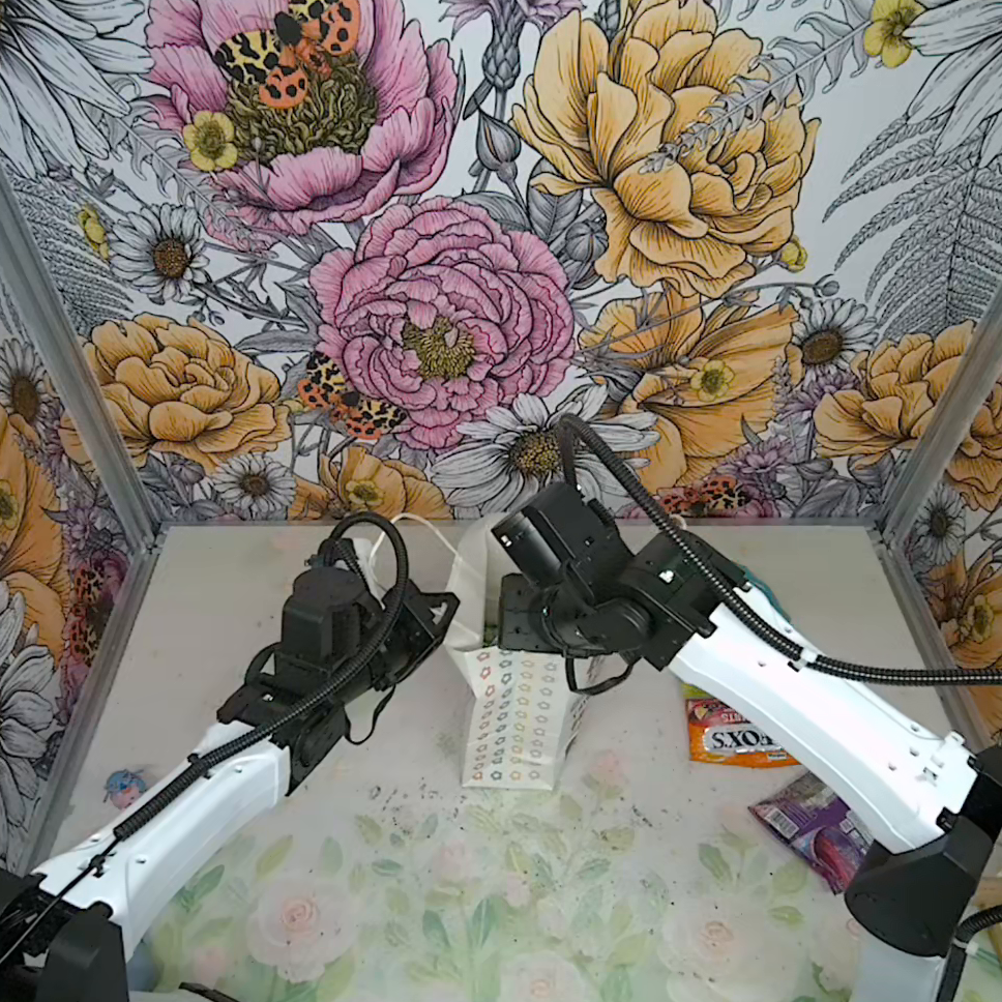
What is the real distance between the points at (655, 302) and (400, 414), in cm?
37.8
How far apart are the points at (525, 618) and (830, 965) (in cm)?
51.7
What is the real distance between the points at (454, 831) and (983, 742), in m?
0.72
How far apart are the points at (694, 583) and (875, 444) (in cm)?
82.8
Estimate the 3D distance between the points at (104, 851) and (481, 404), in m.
0.80
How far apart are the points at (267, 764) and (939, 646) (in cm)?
100.8
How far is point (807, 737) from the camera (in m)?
0.48
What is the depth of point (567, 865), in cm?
89.5
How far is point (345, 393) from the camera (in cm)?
109.2
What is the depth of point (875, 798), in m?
0.47
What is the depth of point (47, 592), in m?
1.01
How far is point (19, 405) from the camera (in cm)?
94.5
